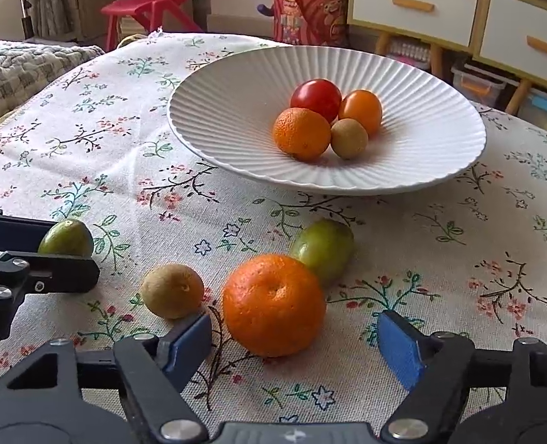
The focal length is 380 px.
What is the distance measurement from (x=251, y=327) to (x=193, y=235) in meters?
0.083

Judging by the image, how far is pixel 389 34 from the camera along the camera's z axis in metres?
1.009

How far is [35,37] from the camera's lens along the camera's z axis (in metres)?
1.489

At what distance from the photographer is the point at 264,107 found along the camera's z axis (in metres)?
0.280

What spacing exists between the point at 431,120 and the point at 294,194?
0.117 metres

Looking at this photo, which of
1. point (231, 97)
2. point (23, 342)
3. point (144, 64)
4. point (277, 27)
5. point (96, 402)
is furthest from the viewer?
point (277, 27)

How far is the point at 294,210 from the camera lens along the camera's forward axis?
216 millimetres

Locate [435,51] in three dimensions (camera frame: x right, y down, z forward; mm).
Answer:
(462, -498, 970)

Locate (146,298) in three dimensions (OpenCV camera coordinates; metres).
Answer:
(-0.055, 0.033, 0.157)

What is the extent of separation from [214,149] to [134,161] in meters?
0.079

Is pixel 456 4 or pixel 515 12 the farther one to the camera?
pixel 456 4

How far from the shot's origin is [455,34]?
885mm

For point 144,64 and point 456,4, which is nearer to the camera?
point 144,64

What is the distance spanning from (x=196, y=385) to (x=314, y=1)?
118.6 cm

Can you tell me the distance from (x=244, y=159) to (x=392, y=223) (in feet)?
0.294

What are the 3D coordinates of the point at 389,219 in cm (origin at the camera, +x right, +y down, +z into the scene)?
(6.5, -0.2, 21.1)

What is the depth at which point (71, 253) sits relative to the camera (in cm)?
17.1

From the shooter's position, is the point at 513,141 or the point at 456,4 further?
the point at 456,4

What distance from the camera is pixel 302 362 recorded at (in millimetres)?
149

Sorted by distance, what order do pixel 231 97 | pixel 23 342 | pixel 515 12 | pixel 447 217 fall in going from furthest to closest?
pixel 515 12, pixel 231 97, pixel 447 217, pixel 23 342

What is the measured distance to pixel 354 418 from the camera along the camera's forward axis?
128mm

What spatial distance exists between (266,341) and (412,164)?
0.136m

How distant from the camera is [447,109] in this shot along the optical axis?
0.825 ft
